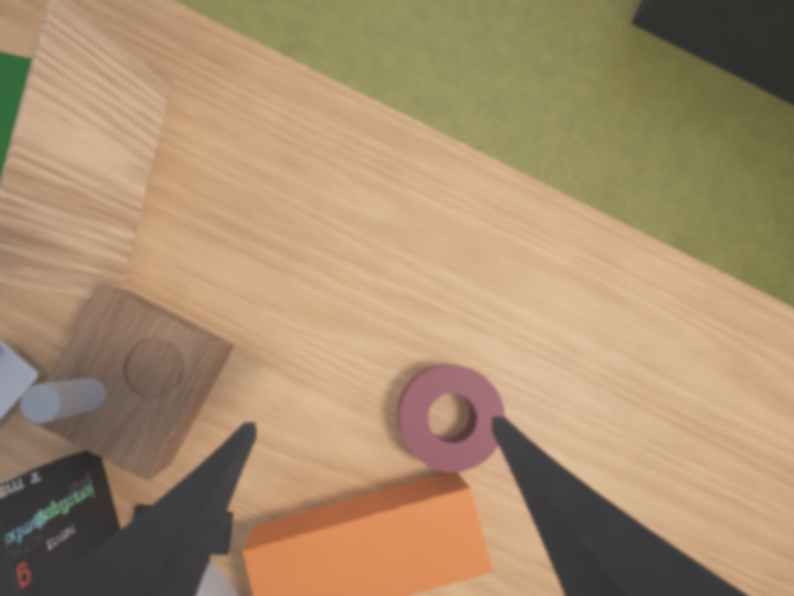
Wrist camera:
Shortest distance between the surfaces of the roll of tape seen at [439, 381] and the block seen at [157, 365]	11.7 centimeters
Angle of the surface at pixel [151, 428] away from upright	90 deg
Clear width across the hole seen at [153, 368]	3.6 centimeters
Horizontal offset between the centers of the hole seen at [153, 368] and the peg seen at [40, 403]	4.0 centimeters
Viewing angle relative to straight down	9 deg
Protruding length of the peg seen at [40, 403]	4.1 centimeters
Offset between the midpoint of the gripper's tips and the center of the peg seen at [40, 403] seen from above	16.0 centimeters
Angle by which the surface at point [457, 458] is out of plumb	90 deg
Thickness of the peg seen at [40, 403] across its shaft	1.9 centimeters
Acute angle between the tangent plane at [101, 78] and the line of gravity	26 deg
